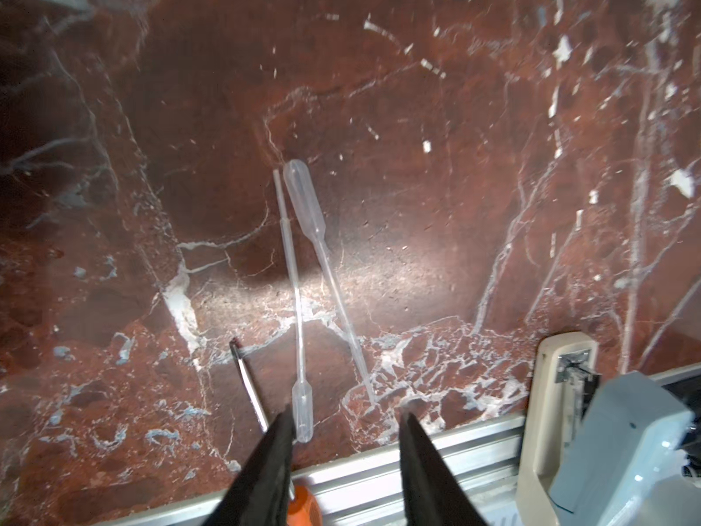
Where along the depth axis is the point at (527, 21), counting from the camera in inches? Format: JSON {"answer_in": 6}
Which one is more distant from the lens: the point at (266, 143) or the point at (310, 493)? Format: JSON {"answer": "point at (310, 493)"}
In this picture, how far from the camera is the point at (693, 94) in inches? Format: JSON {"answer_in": 7}
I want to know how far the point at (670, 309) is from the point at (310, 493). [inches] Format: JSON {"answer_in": 12}
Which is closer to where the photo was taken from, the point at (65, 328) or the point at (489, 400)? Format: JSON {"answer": "point at (65, 328)"}
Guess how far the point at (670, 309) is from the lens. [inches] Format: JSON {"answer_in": 9}
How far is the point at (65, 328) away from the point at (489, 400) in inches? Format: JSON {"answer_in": 10}
